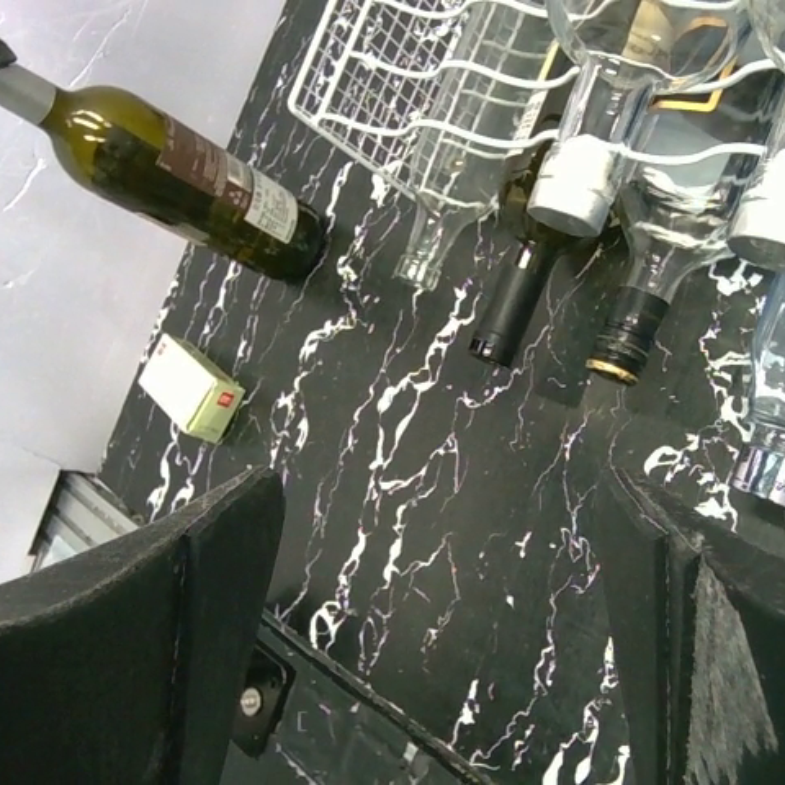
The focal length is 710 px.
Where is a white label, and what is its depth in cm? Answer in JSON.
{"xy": [270, 213], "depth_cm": 56.4}
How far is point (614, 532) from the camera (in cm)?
13.4
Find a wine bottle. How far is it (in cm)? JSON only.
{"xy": [126, 148], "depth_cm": 47.2}
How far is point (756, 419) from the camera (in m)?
0.313
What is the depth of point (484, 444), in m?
0.468
